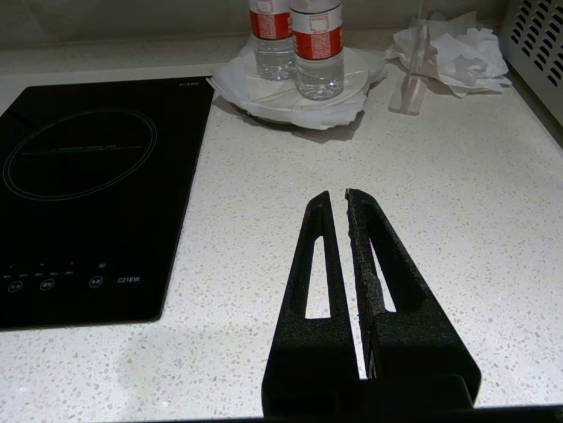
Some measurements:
Estimate the real-world distance between pixel (x=191, y=85) and the counter @ (x=465, y=235). Use millimetres. Format: JSON
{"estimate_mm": 469}

Based on this photo, what's the distance between pixel (x=24, y=365) and pixel (x=57, y=196)? Use millimetres. Format: JSON
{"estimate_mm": 205}

Checking: how far is pixel (x=24, y=365) from my camera right now? Use millimetres. Format: JSON
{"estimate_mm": 335}

Pixel (x=57, y=196) is how far from the camera? Use millimetres. Format: JSON
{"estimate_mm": 470}

Of the two, pixel (x=277, y=214) and pixel (x=191, y=85), which one is farther back? Format: JSON
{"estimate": "pixel (x=191, y=85)"}

Does the camera see pixel (x=98, y=130) from a shorter distance than the counter @ (x=465, y=235)? Format: JSON
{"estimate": false}

